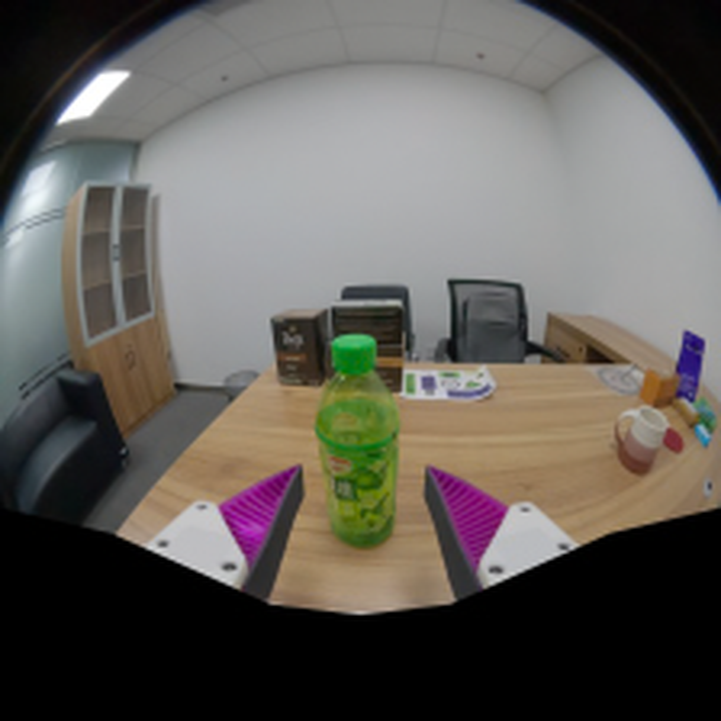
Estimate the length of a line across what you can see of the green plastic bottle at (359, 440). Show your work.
Real size ≈ 5.4 cm
Edges: (320, 440), (397, 440)
Size in pixels = 397 − 320 = 77 px
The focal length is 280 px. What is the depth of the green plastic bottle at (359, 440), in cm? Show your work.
Distance = focal length × real size / size in pixels = 280 × 5.4 / 77 = 19.6 cm
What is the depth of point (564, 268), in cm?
139.8
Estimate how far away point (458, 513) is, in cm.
9.5
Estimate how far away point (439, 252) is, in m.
1.529
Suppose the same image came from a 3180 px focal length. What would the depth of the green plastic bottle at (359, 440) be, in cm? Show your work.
Distance = focal length × real size / size in pixels = 3180 × 5.4 / 77 = 223.0 cm
